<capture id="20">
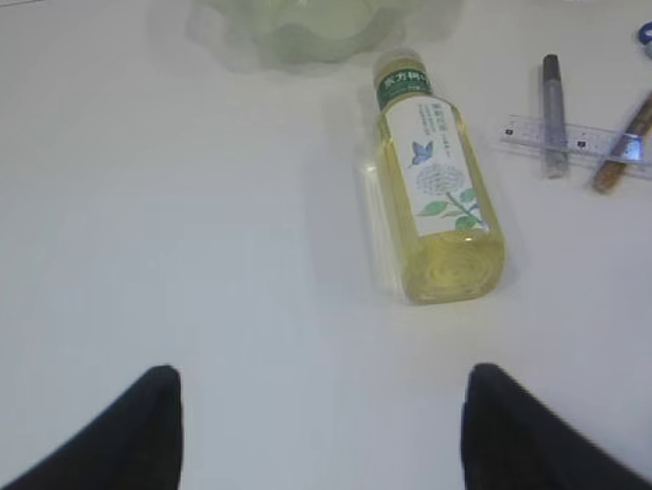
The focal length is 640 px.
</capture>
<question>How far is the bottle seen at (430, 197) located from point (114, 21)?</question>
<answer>0.413 meters</answer>
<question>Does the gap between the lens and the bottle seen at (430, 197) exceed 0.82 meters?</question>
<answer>no</answer>
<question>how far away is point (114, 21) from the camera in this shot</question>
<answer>0.632 meters</answer>
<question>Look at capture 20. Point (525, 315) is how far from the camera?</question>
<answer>0.403 meters</answer>
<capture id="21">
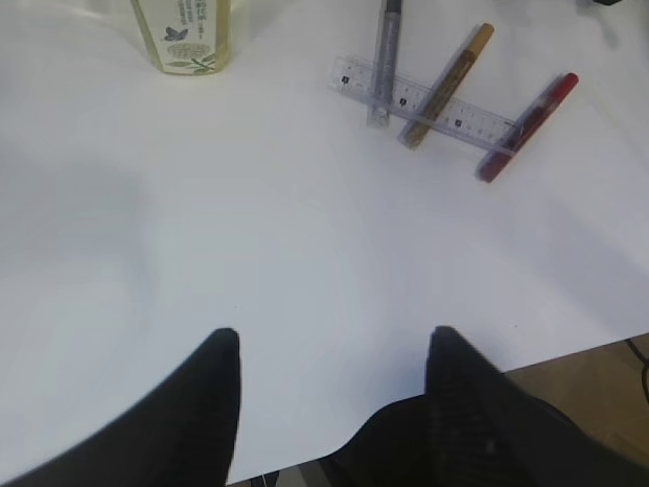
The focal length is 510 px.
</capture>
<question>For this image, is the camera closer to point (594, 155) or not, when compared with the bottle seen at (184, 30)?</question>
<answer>no</answer>
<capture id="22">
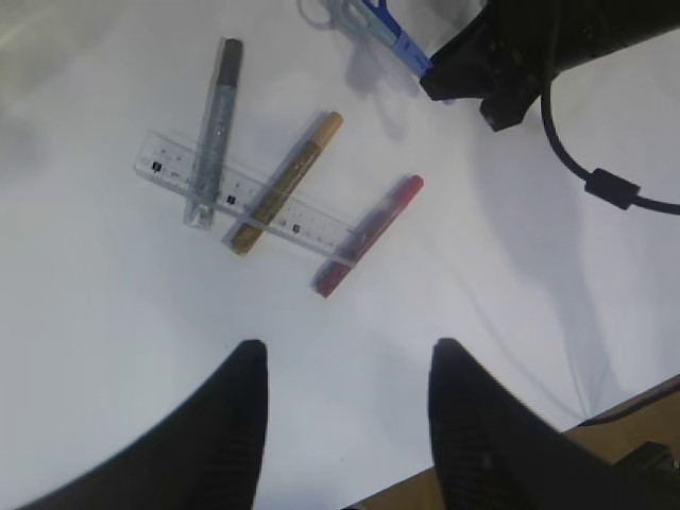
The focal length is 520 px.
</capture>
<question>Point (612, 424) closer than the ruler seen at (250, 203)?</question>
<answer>no</answer>
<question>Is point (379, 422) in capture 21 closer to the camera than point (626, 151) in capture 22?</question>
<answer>yes</answer>
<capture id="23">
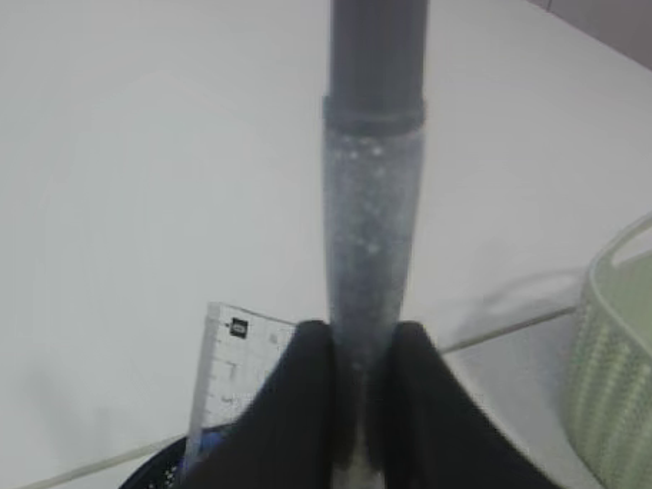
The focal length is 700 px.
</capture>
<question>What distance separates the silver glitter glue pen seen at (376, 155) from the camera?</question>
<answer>0.095 meters</answer>
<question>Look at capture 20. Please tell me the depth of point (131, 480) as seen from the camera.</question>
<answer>0.092 meters</answer>
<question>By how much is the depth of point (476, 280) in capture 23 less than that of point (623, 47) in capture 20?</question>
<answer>0.126 meters</answer>
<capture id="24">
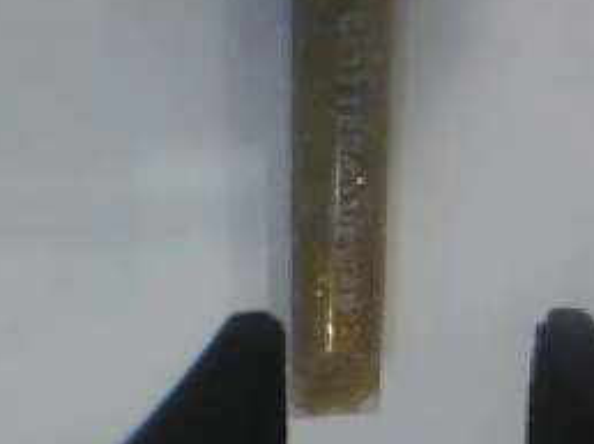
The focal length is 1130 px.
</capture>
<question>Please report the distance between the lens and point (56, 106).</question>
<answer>0.164 meters</answer>
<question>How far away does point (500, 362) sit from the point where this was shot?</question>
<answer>0.187 meters</answer>
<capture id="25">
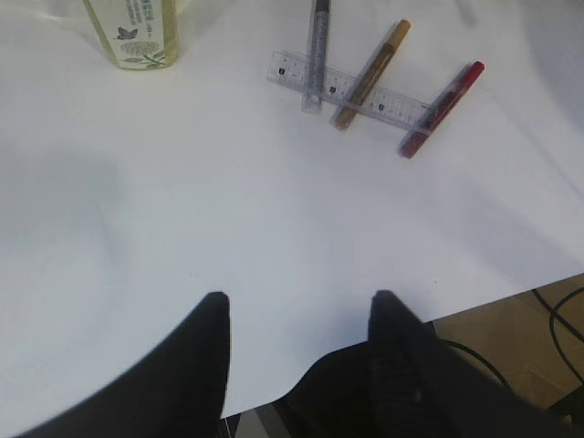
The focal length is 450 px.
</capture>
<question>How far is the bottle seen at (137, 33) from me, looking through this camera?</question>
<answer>0.324 meters</answer>
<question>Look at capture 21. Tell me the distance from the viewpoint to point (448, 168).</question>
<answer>0.432 meters</answer>
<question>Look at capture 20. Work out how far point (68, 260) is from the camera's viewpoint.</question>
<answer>0.452 meters</answer>
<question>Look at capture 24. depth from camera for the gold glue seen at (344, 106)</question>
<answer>0.153 meters</answer>
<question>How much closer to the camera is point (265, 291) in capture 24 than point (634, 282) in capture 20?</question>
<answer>0.233 meters</answer>
